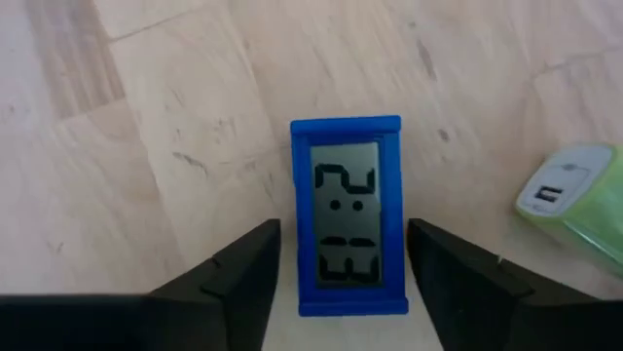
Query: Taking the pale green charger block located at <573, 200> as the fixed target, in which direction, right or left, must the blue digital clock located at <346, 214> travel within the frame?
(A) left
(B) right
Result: B
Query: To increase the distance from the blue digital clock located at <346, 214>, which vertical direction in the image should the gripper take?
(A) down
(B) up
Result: A
